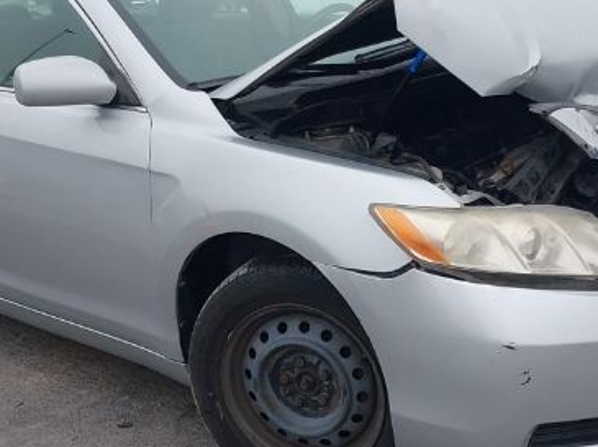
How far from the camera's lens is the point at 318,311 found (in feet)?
10.5

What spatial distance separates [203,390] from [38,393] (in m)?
1.20

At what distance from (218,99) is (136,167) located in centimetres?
33

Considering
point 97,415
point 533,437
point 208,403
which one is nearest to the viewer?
point 533,437

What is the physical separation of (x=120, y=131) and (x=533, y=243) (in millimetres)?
1412

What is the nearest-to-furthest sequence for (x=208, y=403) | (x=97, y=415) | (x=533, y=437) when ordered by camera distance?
(x=533, y=437)
(x=208, y=403)
(x=97, y=415)

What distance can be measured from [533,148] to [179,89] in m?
1.09

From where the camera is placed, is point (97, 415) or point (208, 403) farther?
point (97, 415)

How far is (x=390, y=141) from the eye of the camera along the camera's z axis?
12.2 ft

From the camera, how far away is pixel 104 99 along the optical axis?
146 inches

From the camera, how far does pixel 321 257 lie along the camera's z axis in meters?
3.13

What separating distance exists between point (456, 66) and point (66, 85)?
120 cm

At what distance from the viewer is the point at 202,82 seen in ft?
12.5

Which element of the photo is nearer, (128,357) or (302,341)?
(302,341)

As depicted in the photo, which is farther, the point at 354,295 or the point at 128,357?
the point at 128,357

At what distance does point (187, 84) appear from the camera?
376 cm

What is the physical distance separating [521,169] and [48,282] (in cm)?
170

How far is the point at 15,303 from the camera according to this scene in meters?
4.39

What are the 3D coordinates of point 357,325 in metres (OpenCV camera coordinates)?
(0.15, 0.27, 3.14)

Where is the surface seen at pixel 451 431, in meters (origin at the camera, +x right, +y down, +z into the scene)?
(0.38, 0.52, 2.99)

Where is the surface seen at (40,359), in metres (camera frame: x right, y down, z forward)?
(-1.04, 0.55, 4.84)

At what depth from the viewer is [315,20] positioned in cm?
429

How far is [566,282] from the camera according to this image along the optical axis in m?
2.93
